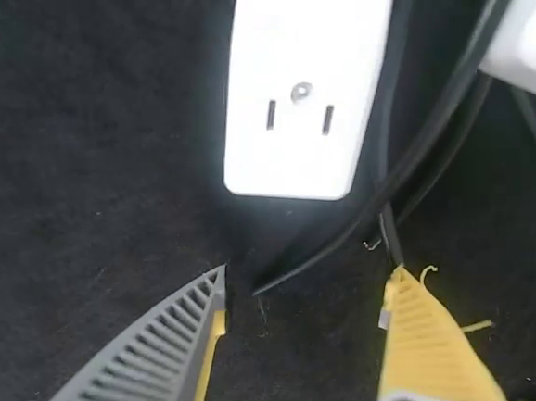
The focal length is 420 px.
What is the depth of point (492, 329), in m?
0.148
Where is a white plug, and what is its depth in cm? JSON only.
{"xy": [534, 53], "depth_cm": 7.3}
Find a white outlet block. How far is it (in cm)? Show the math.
Position in the image: (307, 56)
Edge pixels: (228, 91), (372, 101)
Apparent size = √((372 - 228)² + (101 - 91)²) = 144 px
Real size ≈ 2.7 cm
Depth = focal length × real size / apparent size = 420 × 2.7 / 144 = 7.9 cm
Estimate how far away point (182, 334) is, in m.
0.096
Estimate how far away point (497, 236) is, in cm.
12.6
